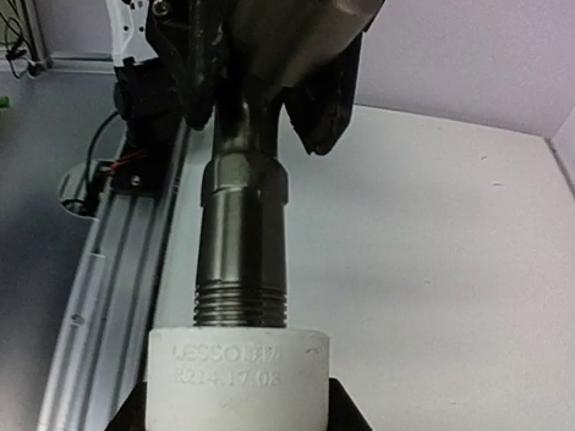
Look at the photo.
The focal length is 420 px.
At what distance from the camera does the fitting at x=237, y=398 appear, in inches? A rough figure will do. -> 3 inches
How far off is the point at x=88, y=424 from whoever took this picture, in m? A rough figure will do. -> 0.35 metres
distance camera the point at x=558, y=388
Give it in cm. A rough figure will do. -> 46 centimetres
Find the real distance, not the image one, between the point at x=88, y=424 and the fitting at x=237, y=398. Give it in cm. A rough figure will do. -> 38 centimetres
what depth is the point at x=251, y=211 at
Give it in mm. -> 85 millimetres
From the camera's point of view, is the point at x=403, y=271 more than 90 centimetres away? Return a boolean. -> False
